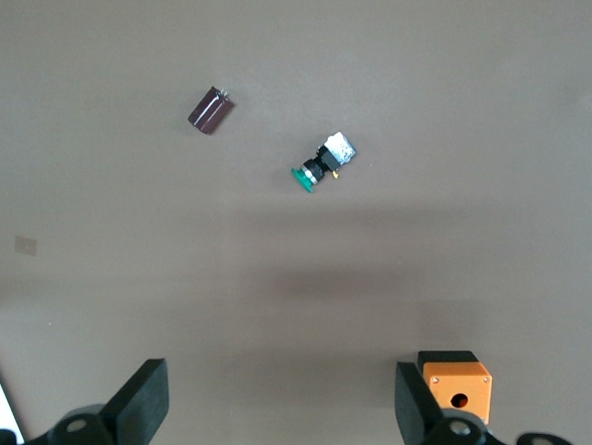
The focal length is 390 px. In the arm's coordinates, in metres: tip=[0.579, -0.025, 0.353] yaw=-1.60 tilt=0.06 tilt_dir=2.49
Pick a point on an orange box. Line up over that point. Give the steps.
Orange box: pixel (459, 385)
Where the gripper would land: (308, 230)
Error right in the image ≈ 0.190 m
Error up in the image ≈ -0.190 m
Image right, in the arm's axes = (cos(yaw), sin(yaw)) = (cos(-1.60), sin(-1.60)) = (-0.029, -1.000)
Image up, in the arm's axes = (-sin(yaw), cos(yaw)) = (1.000, -0.029)
Move = error right · image right + error up · image up = 0.190 · (-0.029, -1.000) + (-0.190) · (1.000, -0.029) = (-0.196, -0.184) m
New position = tip + move = (0.579, -0.025) + (-0.196, -0.184) = (0.383, -0.209) m
Distance to move = √((-0.196)² + (-0.184)²) = 0.269 m
Lined up already (within 0.02 m)? 0.269 ≥ 0.02, so no
